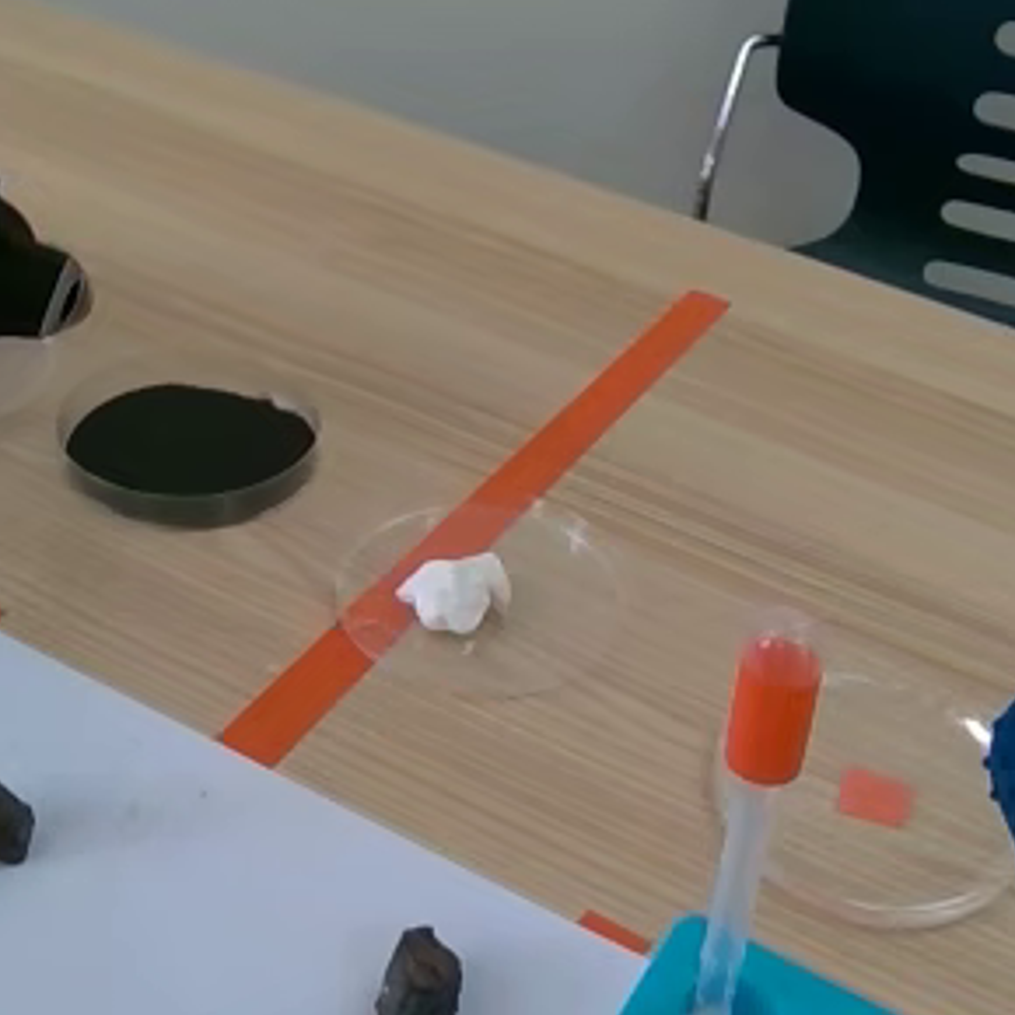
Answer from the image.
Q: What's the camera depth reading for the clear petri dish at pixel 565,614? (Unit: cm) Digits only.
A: 43.7
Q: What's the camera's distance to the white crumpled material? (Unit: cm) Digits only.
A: 41.8
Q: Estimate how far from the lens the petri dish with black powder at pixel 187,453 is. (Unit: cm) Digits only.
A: 46.6
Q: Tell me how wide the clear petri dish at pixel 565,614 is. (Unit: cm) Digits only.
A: 9.1
